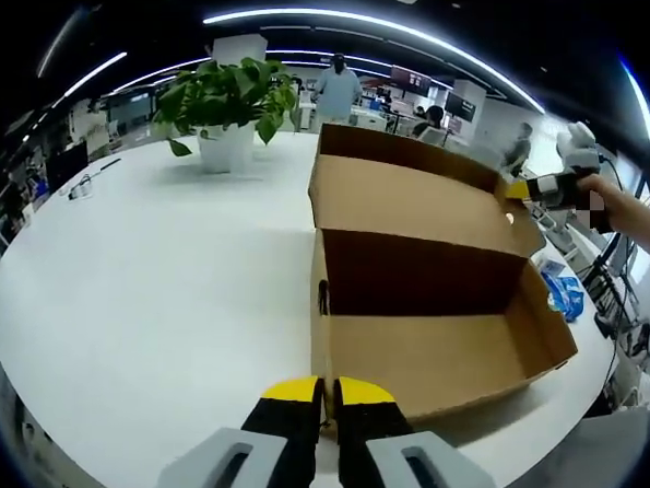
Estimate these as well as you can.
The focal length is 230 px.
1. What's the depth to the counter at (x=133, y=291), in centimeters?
21.7
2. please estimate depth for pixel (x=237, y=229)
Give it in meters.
0.339
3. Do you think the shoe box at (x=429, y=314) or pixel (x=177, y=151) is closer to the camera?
shoe box at (x=429, y=314)
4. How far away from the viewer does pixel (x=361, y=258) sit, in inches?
8.0
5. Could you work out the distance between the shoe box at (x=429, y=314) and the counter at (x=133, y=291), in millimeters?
371
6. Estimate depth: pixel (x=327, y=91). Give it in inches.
87.3
